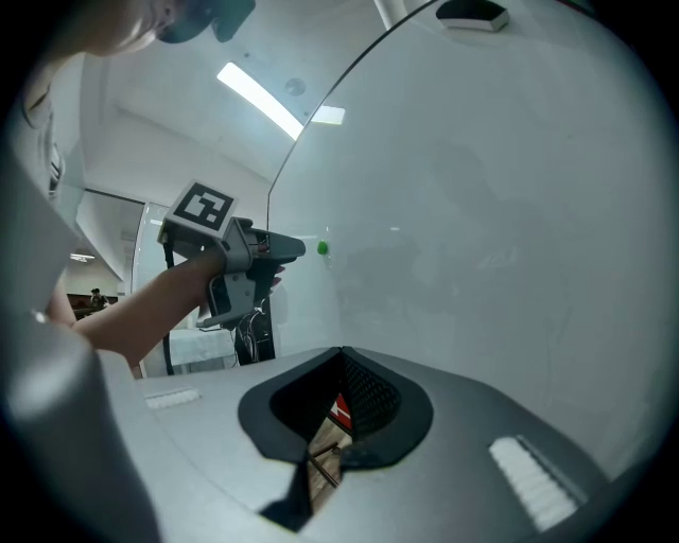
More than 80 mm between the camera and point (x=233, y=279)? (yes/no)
yes

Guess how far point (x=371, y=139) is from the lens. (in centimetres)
That's 22.2 cm.

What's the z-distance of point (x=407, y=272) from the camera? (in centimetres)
I'd say 18.4 cm.

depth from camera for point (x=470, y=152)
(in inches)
About 4.6 in from the camera.

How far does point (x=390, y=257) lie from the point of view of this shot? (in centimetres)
I'd estimate 20.3 cm.

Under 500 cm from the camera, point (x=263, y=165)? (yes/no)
yes

